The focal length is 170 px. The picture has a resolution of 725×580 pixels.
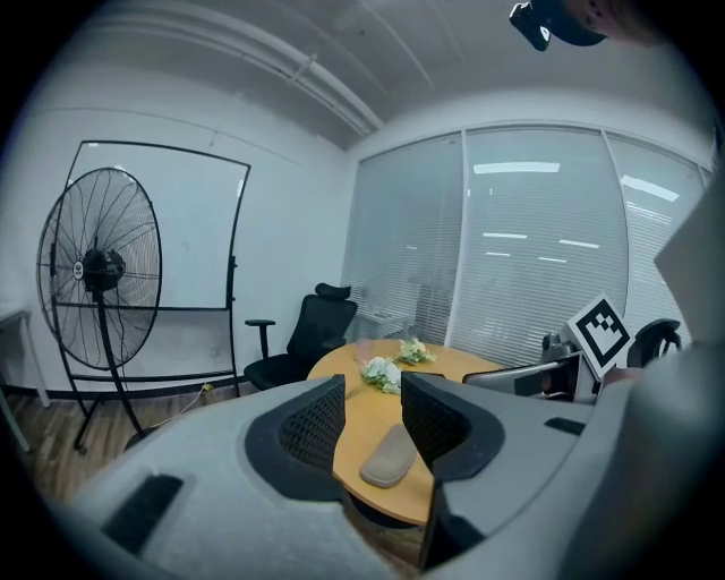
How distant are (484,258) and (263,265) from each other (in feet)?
5.377

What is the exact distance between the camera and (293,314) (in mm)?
1535

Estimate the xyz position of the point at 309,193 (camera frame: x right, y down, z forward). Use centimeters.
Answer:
(-57.6, -94.5, 150.7)

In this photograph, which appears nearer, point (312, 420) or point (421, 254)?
point (312, 420)

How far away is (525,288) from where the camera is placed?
0.772 m

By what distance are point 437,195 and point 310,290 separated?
1.380 metres

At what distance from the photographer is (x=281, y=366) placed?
3.430 feet

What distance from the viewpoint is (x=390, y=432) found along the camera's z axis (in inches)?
12.45

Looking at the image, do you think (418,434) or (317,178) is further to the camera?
(317,178)

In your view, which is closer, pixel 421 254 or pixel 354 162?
pixel 421 254

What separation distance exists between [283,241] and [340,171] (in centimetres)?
106.3

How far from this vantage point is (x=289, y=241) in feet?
4.701

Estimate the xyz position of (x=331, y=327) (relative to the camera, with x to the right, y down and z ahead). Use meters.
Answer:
(-0.301, 0.318, 1.353)

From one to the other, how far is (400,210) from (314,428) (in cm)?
148.7

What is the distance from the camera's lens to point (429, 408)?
67 millimetres

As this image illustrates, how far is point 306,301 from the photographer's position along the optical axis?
4.915ft

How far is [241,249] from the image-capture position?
3.825 ft

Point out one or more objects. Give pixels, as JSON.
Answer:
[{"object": "case", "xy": [391, 455]}]
